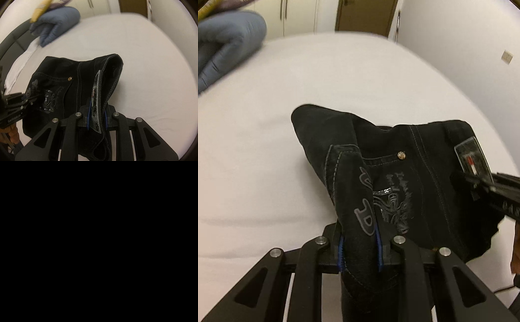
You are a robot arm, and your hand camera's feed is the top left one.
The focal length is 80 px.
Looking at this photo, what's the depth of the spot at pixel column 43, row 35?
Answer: Depth: 66.4 cm.
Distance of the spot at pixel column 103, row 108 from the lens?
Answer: I'd say 8.9 cm.
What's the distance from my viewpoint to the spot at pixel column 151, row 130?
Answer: Roughly 4.8 cm.
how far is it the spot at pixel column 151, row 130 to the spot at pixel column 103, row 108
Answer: Around 6.0 cm.
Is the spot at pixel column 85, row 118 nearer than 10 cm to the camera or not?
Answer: Yes.
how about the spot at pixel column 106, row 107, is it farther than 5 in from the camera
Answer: No.
